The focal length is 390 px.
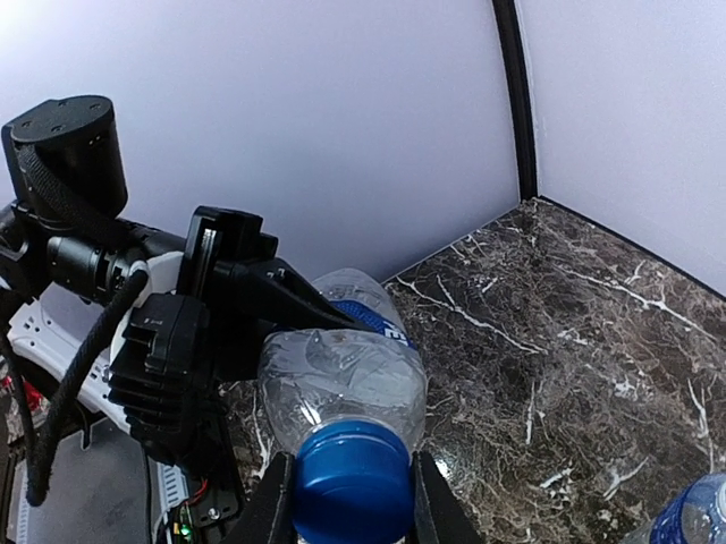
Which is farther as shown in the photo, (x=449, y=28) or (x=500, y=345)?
(x=449, y=28)

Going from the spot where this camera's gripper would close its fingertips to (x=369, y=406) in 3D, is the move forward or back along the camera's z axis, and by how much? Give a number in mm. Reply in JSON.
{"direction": "forward", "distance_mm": 24}

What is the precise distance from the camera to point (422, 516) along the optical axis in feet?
0.23

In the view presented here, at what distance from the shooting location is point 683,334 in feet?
1.27

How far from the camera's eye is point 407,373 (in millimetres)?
135

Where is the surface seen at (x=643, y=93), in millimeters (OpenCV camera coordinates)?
(429, -264, 418)

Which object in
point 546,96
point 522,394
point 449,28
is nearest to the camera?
point 522,394

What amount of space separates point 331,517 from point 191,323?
73 millimetres

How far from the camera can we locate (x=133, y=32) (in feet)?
1.22

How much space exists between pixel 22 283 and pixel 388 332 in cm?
22.8

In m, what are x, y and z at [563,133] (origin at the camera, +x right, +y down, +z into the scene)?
(0.391, -0.259, 0.617)

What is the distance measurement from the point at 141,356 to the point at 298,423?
52 mm

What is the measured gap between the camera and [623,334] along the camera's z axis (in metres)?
0.43

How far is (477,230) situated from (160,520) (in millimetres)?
707

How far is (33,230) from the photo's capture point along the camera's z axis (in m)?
0.18

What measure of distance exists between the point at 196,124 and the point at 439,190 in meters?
0.43

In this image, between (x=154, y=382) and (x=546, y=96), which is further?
(x=546, y=96)

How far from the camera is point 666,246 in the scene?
50.0 cm

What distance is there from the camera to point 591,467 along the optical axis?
1.064 feet

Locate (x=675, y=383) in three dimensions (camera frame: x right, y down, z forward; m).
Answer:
(0.396, 0.135, 0.348)

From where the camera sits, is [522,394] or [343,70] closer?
[522,394]

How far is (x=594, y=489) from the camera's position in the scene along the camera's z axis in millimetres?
305

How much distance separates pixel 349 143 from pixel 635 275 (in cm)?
49.4

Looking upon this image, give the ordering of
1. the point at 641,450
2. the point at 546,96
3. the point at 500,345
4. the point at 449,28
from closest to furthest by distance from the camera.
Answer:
the point at 641,450, the point at 500,345, the point at 449,28, the point at 546,96

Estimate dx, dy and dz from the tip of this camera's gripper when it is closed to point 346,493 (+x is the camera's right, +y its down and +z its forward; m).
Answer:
(-0.002, -0.003, -0.017)

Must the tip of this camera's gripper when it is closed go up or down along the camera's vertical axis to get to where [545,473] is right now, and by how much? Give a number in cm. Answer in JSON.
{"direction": "down", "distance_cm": 16.1}

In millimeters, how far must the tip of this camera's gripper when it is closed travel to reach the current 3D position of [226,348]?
110
